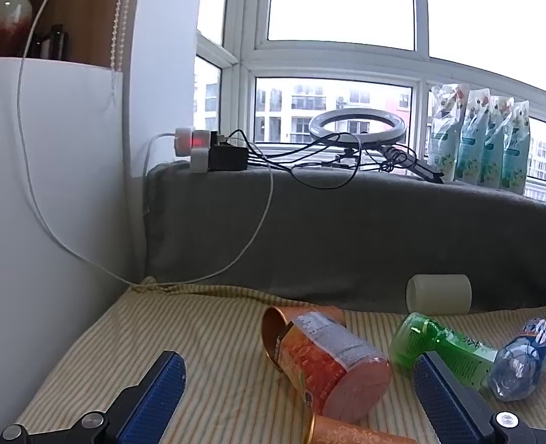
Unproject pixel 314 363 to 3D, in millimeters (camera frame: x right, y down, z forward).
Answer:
(34, 118, 249)

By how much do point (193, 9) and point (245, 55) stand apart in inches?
19.23

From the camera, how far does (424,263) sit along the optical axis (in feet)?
1.554

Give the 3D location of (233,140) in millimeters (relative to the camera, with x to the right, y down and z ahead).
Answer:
(-70, -144, 548)

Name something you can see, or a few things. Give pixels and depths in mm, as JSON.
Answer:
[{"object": "power strip", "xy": [207, 147], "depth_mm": 519}, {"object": "striped bed sheet", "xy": [211, 439], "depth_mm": 233}]

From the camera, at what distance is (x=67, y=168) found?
0.393 meters

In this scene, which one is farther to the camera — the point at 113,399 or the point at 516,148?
the point at 516,148

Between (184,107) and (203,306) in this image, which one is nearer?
(203,306)

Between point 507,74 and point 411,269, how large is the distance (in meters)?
1.211

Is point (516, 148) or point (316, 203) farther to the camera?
point (516, 148)

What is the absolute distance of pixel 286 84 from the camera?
1.215m

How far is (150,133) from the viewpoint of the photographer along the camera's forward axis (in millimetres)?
596

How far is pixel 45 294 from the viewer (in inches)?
13.84

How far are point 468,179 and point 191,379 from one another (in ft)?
2.161

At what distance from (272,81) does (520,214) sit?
1.050 metres

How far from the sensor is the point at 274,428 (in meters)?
0.249

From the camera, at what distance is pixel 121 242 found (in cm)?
53.7

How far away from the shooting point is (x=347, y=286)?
0.499 meters
